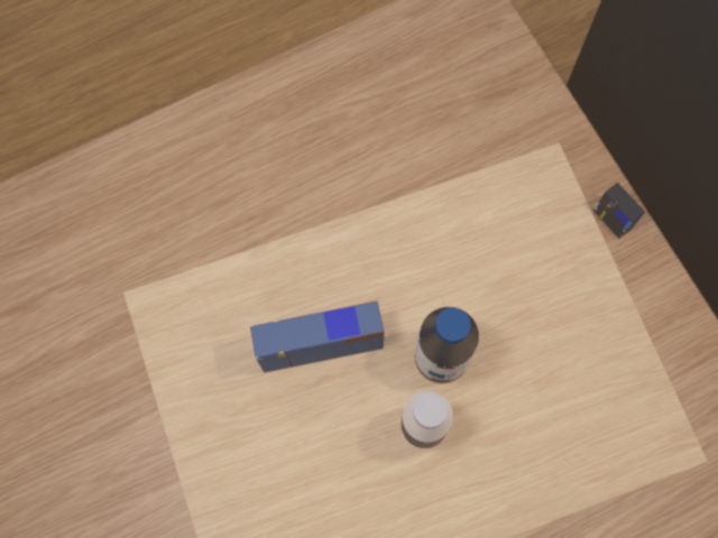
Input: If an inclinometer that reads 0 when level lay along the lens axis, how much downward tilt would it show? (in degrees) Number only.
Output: 73
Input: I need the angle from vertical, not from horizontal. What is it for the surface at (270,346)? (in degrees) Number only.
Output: 90
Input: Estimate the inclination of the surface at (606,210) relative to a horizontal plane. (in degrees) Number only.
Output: 90
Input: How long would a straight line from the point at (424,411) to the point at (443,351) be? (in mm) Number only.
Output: 57
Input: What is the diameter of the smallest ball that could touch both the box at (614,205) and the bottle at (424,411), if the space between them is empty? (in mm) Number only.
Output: 265
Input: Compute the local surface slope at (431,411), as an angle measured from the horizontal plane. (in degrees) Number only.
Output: 0
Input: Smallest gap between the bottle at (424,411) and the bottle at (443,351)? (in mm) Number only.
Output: 23
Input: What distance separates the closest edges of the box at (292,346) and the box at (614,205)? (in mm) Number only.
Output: 259
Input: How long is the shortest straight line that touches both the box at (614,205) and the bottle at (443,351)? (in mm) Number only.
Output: 200
